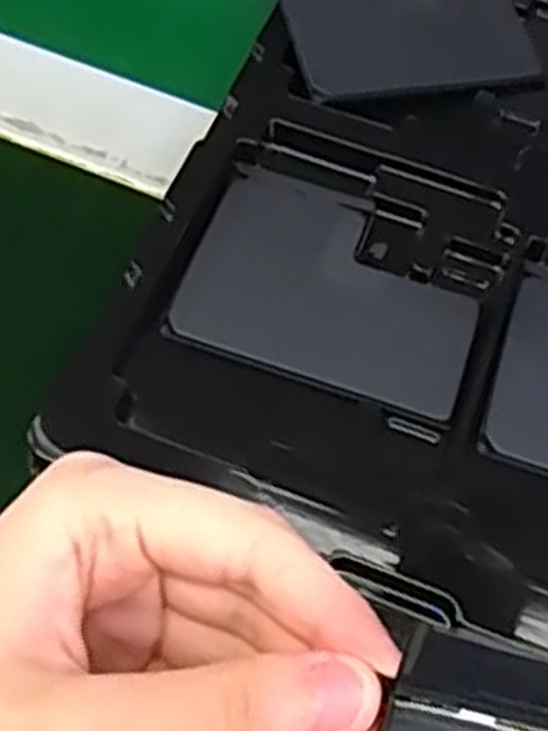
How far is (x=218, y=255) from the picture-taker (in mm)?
319

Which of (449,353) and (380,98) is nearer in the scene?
(449,353)

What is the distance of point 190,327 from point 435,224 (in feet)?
0.286

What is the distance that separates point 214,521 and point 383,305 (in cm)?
12.9

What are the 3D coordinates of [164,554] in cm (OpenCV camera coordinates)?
(-2.1, 3.7, 20.6)

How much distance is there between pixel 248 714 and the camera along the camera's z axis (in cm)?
18.4

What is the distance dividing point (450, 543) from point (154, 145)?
0.173m

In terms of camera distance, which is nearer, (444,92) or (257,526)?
(257,526)

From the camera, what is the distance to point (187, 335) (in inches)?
12.12

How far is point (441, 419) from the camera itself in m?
0.296

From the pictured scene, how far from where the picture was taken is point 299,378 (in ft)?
0.997

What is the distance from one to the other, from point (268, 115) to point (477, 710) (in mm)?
212

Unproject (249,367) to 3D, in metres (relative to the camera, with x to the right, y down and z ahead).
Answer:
(-0.007, 0.000, 0.304)

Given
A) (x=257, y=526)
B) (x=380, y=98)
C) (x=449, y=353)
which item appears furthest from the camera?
(x=380, y=98)

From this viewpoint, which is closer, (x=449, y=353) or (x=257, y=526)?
(x=257, y=526)

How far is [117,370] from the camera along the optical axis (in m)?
0.295

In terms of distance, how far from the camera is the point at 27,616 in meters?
0.198

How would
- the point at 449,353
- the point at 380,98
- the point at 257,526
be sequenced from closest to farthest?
the point at 257,526, the point at 449,353, the point at 380,98

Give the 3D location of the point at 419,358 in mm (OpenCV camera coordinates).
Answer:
(45, -3, 306)

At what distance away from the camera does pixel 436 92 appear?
0.353 m

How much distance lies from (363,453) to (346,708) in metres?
0.108

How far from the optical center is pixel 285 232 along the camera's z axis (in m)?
0.324
